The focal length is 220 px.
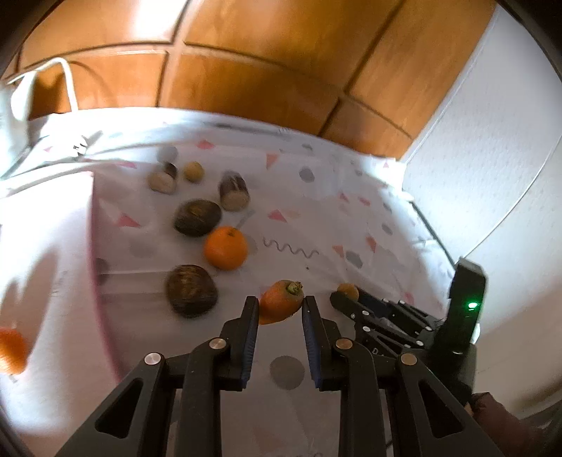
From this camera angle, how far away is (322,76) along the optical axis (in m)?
0.359

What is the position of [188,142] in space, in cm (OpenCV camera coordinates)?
(-14.7, -16.5, 30.3)

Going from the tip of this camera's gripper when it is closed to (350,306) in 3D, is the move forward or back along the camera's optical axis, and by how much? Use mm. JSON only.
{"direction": "forward", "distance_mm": 72}

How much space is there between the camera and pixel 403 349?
0.443 feet

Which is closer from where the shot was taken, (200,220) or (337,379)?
(337,379)

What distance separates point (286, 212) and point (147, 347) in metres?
0.233

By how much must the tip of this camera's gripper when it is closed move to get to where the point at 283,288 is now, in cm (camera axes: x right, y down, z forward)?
(0.3, -1.0, -0.9)

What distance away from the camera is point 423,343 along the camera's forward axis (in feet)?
0.459

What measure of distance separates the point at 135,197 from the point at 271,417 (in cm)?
25.3

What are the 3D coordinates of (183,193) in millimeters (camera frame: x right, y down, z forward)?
(-116, -62, 238)

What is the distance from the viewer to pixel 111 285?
0.136 m

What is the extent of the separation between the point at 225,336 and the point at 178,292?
0.080 metres

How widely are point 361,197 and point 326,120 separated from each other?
217 mm

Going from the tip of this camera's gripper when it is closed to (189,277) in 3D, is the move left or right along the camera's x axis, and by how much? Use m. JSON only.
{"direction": "left", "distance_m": 0.068}

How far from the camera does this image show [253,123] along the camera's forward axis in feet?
1.300

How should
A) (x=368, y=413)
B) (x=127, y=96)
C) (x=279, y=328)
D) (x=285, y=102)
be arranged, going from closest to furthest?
(x=368, y=413)
(x=279, y=328)
(x=127, y=96)
(x=285, y=102)

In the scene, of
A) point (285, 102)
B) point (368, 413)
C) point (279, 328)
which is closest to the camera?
point (368, 413)

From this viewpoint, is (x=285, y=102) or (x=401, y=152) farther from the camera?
(x=401, y=152)

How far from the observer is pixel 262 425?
117mm

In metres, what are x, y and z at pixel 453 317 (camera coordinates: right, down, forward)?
(0.122, 0.051, 0.107)

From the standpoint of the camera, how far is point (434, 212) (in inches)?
22.73

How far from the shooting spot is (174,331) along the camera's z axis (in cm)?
14.1

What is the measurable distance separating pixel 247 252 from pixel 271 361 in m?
0.101

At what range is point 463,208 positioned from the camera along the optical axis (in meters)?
0.488

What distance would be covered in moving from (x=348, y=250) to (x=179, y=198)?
23.2 cm

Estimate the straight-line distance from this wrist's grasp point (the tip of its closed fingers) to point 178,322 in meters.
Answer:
0.084
